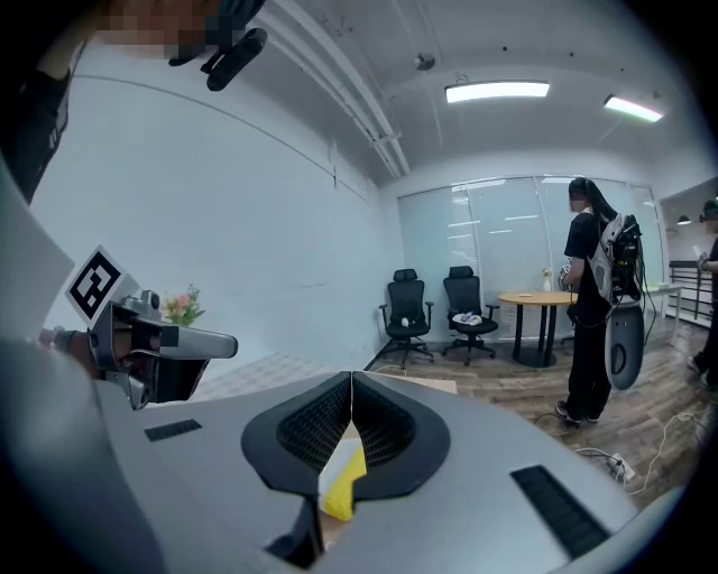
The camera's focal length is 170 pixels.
camera proximity the spot at pixel (419, 292) vs the spot at pixel (341, 267) ... the spot at pixel (341, 267)
d(the spot at pixel (312, 146), the spot at pixel (419, 292)) ... 6.8 feet
camera range to the spot at pixel (279, 244) ... 3.3 feet
